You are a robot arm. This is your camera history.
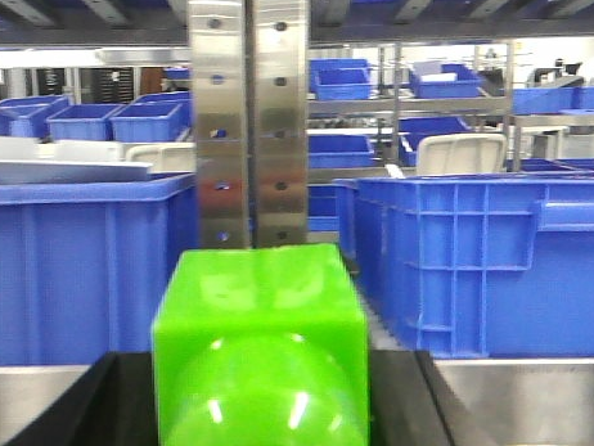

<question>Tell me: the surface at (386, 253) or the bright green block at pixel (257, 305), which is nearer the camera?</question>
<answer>bright green block at pixel (257, 305)</answer>
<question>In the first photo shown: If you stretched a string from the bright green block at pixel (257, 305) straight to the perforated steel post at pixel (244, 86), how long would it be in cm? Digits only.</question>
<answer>52.4</answer>
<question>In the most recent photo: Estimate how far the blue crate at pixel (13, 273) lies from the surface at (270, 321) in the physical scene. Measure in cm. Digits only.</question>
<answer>46.7</answer>
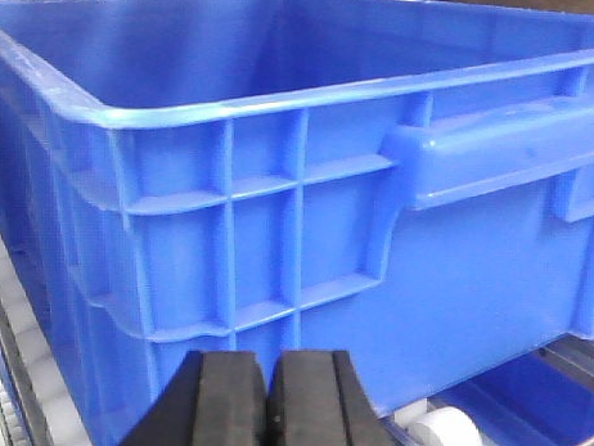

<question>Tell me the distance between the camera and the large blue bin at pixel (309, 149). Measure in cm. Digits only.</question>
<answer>22.2</answer>
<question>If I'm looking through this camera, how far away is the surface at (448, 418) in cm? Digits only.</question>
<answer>37.0</answer>
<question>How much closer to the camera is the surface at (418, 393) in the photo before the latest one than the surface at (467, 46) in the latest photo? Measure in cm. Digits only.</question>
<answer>34.0</answer>
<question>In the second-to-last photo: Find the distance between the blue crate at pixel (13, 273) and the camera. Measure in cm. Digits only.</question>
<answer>50.0</answer>
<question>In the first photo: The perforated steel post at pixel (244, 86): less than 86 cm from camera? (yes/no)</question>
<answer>Yes</answer>
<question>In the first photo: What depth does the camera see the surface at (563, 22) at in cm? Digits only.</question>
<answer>104.2</answer>
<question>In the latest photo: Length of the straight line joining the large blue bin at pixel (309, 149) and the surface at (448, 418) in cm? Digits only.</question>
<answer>21.6</answer>
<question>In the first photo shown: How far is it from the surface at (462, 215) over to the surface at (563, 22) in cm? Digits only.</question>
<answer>64.7</answer>
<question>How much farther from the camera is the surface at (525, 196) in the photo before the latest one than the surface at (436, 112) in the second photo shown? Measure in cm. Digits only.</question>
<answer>30.3</answer>
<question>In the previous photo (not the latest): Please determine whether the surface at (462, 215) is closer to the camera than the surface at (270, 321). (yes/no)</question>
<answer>No</answer>
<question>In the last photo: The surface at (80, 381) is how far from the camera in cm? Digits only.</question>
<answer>30.1</answer>
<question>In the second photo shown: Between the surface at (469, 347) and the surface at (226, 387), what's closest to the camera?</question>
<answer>surface at (226, 387)</answer>
